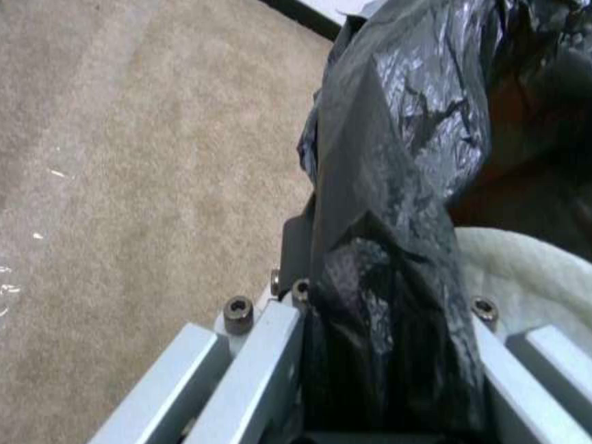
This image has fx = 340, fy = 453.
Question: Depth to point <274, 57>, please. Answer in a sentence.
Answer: Point <274, 57> sits about 0.884 metres away.

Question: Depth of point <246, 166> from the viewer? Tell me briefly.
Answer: Close to 0.635 metres.

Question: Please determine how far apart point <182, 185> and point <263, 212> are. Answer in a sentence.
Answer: It comes to 0.140 metres.

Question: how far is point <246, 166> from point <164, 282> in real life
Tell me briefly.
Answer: About 0.241 metres apart.

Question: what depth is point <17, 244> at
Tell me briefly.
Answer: Around 0.403 metres.

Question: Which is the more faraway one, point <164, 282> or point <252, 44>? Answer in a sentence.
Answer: Point <252, 44> is farther.

